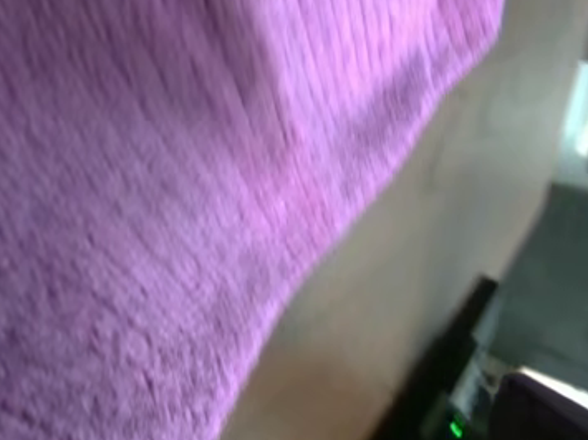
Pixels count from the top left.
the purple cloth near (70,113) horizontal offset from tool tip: Left by 2.8 centimetres.
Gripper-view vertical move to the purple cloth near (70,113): Up.
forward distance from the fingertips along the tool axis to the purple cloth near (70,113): 2.1 centimetres.
